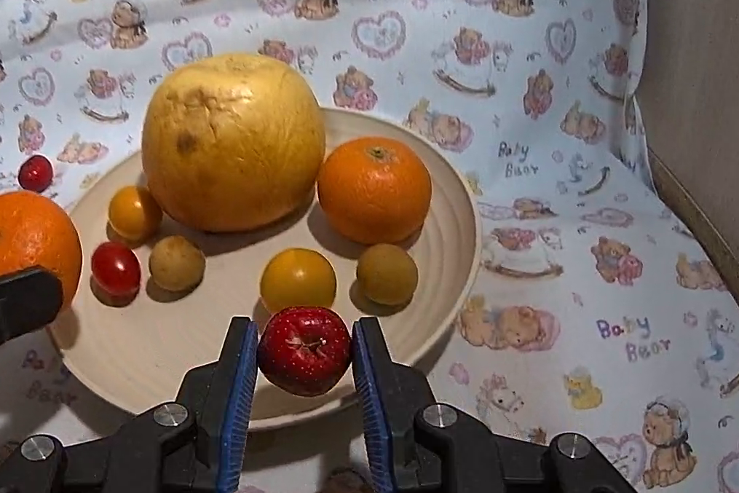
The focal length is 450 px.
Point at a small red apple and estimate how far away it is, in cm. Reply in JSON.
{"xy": [305, 350], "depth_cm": 11.1}
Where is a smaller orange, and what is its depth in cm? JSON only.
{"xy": [374, 190], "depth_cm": 17.6}
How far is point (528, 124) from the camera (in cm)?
26.9
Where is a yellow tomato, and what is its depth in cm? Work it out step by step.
Location: (298, 279)
Endpoints: (259, 283), (335, 275)
Apparent size = √((335 − 259)² + (283 − 275)²) = 76 px
Actual size ≈ 2.7 cm
Distance = focal length × actual size / apparent size = 450 × 2.7 / 76 = 16.0 cm
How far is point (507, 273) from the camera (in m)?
0.193
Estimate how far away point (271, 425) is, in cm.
11.5
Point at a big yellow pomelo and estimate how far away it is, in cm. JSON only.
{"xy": [234, 140], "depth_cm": 17.0}
